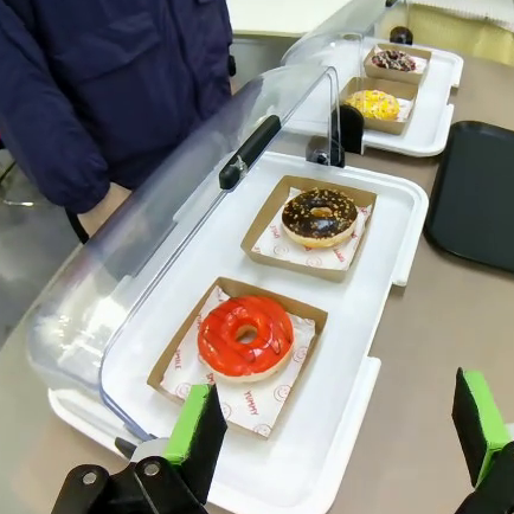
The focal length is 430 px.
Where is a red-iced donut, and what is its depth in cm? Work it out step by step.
Location: (239, 361)
Edge pixels: (198, 339), (293, 339)
Size in the image = 293 - 198 = 95 px
Physical size ~ 9.4 cm
Depth = focal length * physical size / size in the image = 430 * 9.4 / 95 = 42.5 cm
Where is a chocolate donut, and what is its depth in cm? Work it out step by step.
Location: (319, 219)
Edge pixels: (282, 217), (357, 217)
Size in the image = 357 - 282 = 75 px
Physical size ~ 9.3 cm
Depth = focal length * physical size / size in the image = 430 * 9.3 / 75 = 53.3 cm
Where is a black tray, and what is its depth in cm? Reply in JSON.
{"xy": [513, 205], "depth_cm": 58.1}
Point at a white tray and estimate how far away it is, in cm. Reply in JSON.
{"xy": [278, 482], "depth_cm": 34.8}
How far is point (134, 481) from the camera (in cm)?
9.0
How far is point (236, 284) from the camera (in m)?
0.464
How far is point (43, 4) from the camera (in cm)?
40.5
